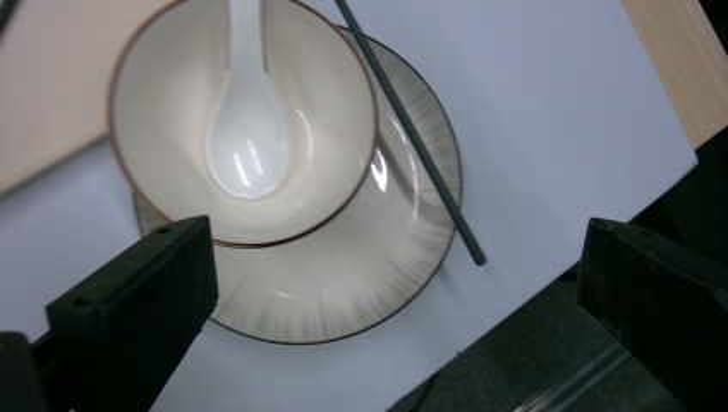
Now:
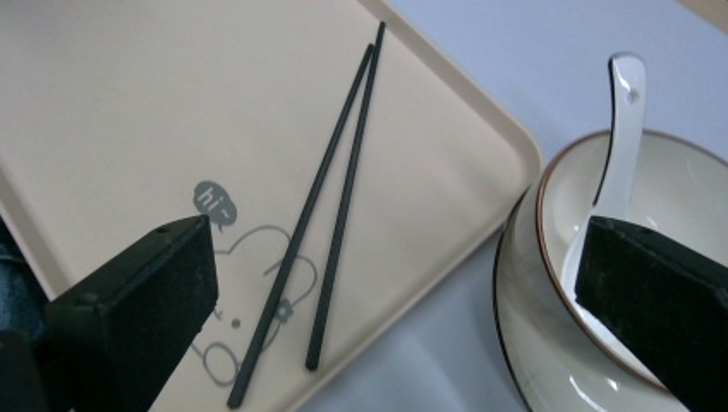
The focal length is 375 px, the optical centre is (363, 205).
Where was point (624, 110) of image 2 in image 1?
out of view
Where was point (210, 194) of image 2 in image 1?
out of view
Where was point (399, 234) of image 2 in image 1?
[94, 78]
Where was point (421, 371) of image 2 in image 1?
[99, 204]
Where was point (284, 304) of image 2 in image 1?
out of view
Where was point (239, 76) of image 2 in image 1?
out of view
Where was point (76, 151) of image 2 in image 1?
out of view
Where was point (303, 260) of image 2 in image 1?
out of view
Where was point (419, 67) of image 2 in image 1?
out of view
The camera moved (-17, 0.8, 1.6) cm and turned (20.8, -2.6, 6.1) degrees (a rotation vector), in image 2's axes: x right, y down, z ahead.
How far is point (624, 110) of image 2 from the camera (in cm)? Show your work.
Match in image 1: out of view, so can't triangulate
Depth ≈ 16.7 cm
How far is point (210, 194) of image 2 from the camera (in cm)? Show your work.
Match in image 1: out of view, so can't triangulate
Depth ≈ 21.3 cm
